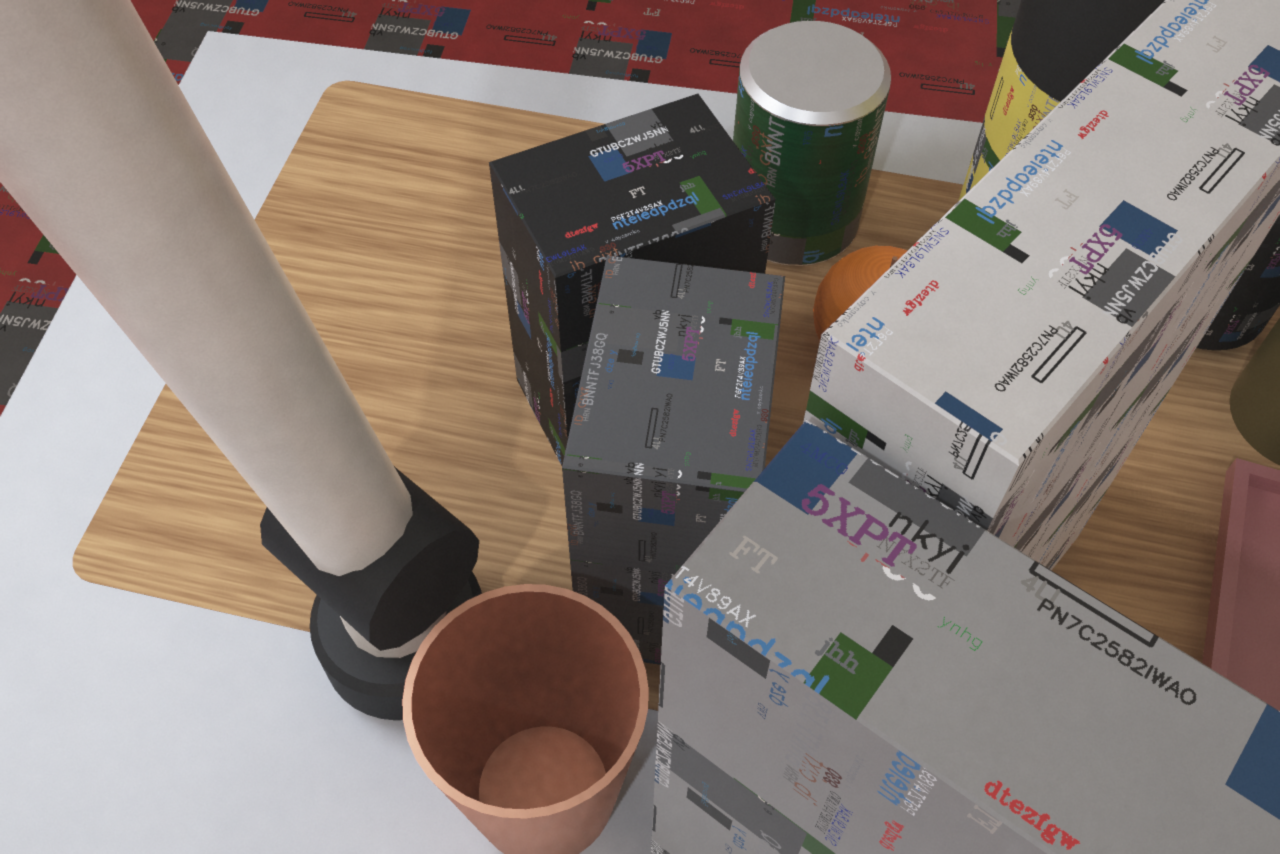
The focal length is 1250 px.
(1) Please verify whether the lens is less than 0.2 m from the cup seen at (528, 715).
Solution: no
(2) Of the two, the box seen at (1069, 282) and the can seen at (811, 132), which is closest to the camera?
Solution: the box
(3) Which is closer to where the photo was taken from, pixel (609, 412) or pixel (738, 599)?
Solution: pixel (738, 599)
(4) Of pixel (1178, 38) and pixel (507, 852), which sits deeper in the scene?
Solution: pixel (507, 852)
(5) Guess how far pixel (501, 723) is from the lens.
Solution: 0.523 m
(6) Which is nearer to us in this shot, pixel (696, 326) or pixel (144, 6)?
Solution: pixel (696, 326)
